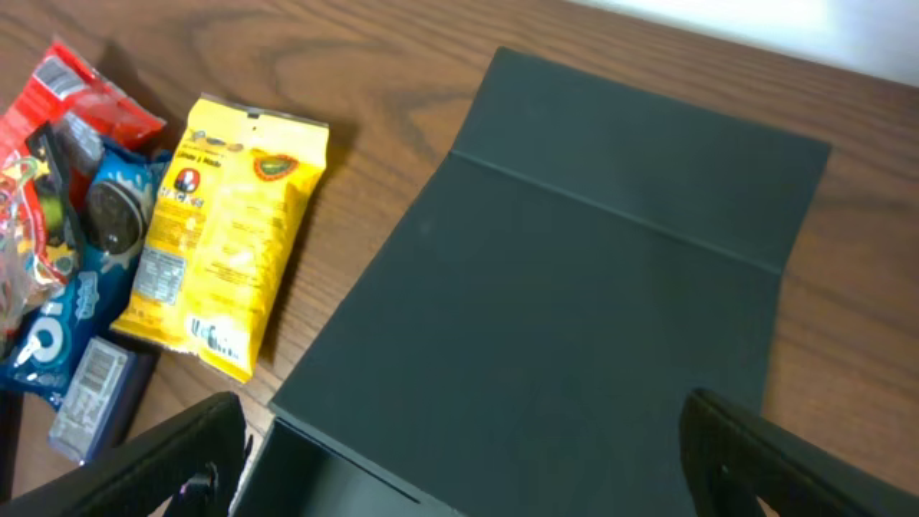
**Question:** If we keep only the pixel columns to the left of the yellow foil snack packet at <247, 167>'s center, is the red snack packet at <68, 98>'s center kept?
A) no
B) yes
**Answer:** B

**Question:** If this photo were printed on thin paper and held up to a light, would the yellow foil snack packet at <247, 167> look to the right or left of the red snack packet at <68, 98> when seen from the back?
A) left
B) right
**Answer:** A

